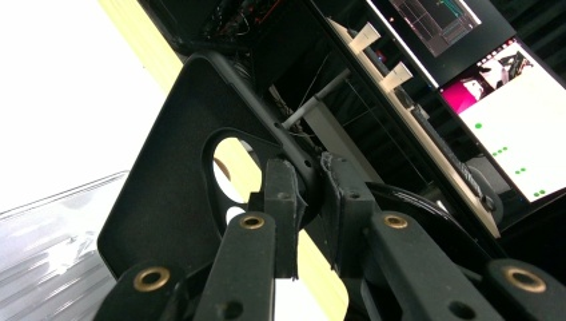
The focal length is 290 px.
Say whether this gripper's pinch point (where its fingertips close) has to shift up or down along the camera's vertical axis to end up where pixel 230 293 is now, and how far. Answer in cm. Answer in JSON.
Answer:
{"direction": "down", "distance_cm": 1.7}

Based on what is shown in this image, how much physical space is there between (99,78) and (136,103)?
4.1cm

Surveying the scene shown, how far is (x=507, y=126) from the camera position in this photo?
1209 millimetres

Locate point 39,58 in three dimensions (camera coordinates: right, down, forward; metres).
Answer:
(-0.215, -0.090, 0.255)

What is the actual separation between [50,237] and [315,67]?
1.681 m

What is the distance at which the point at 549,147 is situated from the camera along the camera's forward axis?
114.3 cm

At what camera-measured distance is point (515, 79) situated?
1184mm

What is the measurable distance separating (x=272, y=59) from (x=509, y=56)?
44.86 inches

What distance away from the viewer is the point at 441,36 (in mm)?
1272

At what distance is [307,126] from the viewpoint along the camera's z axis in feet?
5.708

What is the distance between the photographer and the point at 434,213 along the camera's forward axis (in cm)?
48.2

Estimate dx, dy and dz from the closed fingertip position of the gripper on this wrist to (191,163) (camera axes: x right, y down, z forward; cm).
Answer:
(-4.8, -0.5, 1.4)

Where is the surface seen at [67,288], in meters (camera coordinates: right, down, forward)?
(-0.133, 0.079, 0.178)

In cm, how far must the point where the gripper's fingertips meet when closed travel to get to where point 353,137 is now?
178.9

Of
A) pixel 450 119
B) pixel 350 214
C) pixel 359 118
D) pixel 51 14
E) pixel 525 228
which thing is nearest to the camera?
pixel 350 214

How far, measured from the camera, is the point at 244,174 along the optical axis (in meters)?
0.393

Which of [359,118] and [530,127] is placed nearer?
[530,127]

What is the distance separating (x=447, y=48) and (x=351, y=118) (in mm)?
670

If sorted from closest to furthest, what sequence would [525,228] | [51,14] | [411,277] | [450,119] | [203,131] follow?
1. [411,277]
2. [203,131]
3. [51,14]
4. [525,228]
5. [450,119]

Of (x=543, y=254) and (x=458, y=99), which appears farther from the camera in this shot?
(x=458, y=99)

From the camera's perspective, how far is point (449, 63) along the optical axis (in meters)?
1.280

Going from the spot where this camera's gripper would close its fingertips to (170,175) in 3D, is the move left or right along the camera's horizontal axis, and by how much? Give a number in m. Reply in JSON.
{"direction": "left", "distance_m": 0.061}

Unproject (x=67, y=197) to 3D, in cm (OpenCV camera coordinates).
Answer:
(-15.5, 2.7, 20.8)

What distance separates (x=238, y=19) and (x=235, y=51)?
19.9cm

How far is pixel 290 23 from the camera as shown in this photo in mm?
1711

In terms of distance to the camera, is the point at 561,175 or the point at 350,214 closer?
the point at 350,214

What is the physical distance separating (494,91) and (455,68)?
18.3cm
